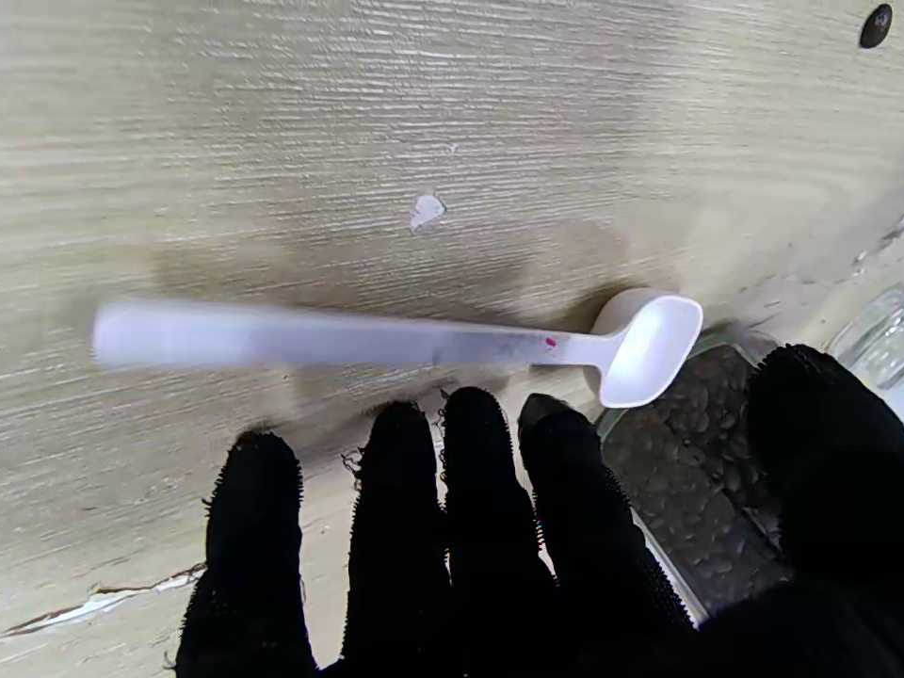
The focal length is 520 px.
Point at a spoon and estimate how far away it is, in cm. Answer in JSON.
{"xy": [391, 340], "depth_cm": 13.7}
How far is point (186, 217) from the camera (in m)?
0.09
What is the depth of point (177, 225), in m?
0.09
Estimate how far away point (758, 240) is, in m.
0.21
